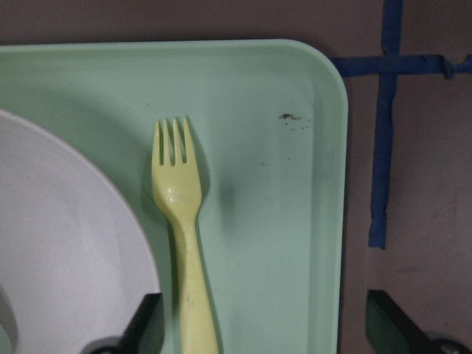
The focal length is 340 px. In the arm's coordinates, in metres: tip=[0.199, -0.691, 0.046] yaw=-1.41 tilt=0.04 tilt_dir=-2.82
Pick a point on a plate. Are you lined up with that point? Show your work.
Plate: at (77, 269)
Spot straight below the gripper: (258, 267)
Offset right in the image ~ -0.104 m
Offset up in the image ~ 0.002 m
Image right, in the arm's axes = (cos(yaw), sin(yaw)) = (cos(-1.41), sin(-1.41)) = (0.160, -0.987)
Image up, in the arm's axes = (-sin(yaw), cos(yaw)) = (0.987, 0.160)
Move = offset right * image right + offset up * image up = -0.104 * (0.160, -0.987) + 0.002 * (0.987, 0.160) = (-0.015, 0.103) m
Goal = tip + move = (0.199, -0.691) + (-0.015, 0.103) = (0.184, -0.588) m
Distance to move = sqrt((-0.015)**2 + 0.103**2) = 0.104 m
Lined up (within 0.02 m)? 0.104 >= 0.02, so no
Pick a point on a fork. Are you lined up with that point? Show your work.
Fork: at (175, 178)
Spot straight below the gripper: (258, 267)
Offset right in the image ~ -0.044 m
Offset up in the image ~ 0.056 m
Image right, in the arm's axes = (cos(yaw), sin(yaw)) = (cos(-1.41), sin(-1.41)) = (0.160, -0.987)
Image up, in the arm's axes = (-sin(yaw), cos(yaw)) = (0.987, 0.160)
Move = offset right * image right + offset up * image up = -0.044 * (0.160, -0.987) + 0.056 * (0.987, 0.160) = (0.048, 0.052) m
Goal = tip + move = (0.199, -0.691) + (0.048, 0.052) = (0.247, -0.639) m
Distance to move = sqrt(0.048**2 + 0.052**2) = 0.071 m
Lined up (within 0.02 m)? 0.071 >= 0.02, so no
